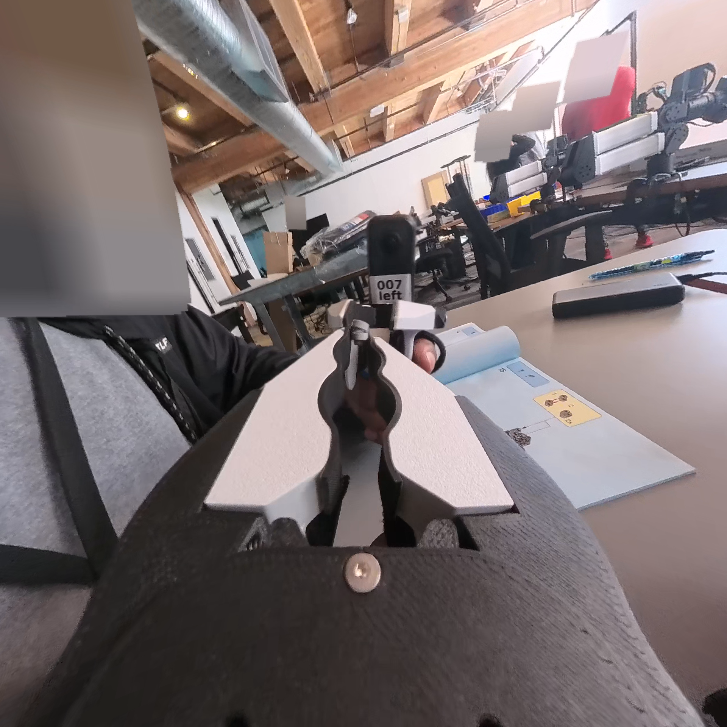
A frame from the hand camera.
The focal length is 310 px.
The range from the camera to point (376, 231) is 27 cm.
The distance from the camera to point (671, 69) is 352 cm.
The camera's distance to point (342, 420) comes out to 38 cm.
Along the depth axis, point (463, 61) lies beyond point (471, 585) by 457 cm.
